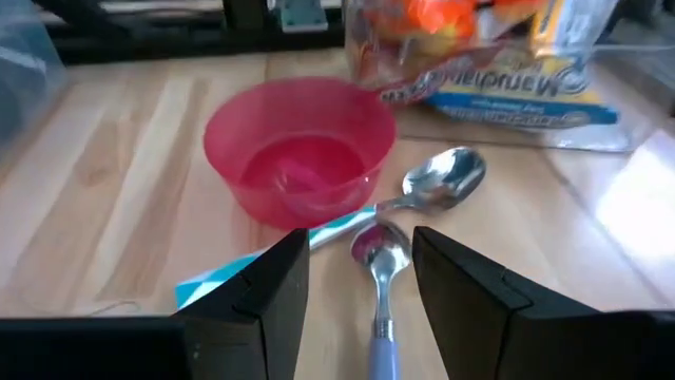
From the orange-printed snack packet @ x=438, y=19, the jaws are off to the left as seen in the photo.
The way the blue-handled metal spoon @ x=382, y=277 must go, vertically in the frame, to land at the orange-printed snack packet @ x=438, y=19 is up.
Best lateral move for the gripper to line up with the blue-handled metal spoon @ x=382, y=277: right.
